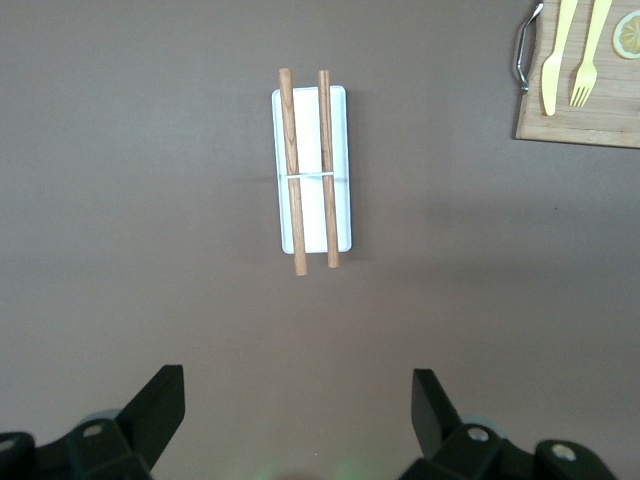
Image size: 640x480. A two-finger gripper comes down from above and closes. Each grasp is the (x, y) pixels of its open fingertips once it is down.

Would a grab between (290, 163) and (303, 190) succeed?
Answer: No

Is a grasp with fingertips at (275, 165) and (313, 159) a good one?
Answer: Yes

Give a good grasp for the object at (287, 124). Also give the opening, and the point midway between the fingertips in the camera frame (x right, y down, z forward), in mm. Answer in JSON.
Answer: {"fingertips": [[281, 177], [313, 175]], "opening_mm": 40, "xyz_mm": [-32, -85, 483]}

